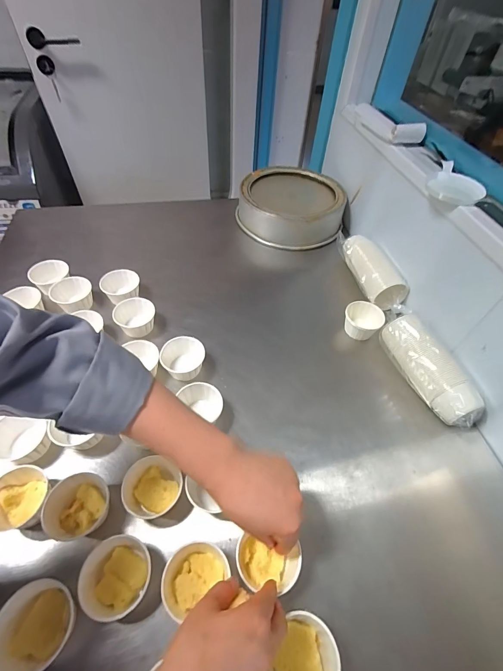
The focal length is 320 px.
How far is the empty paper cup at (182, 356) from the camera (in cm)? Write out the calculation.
Opposite edges: (159, 357), (205, 357)
Actual size: about 7.2 cm
Size in the image = 205 - 159 = 46 px
Depth = focal length * actual size / size in the image = 320 * 7.2 / 46 = 50.1 cm
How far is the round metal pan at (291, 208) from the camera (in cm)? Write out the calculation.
Opposite edges: (236, 208), (345, 208)
Actual size: about 26.5 cm
Size in the image = 345 - 236 = 109 px
Depth = focal length * actual size / size in the image = 320 * 26.5 / 109 = 77.8 cm
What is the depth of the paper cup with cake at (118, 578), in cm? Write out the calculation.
Opposite edges: (114, 536), (114, 621)
Actual size: about 8.8 cm
Size in the image = 621 - 536 = 85 px
Depth = focal length * actual size / size in the image = 320 * 8.8 / 85 = 33.1 cm
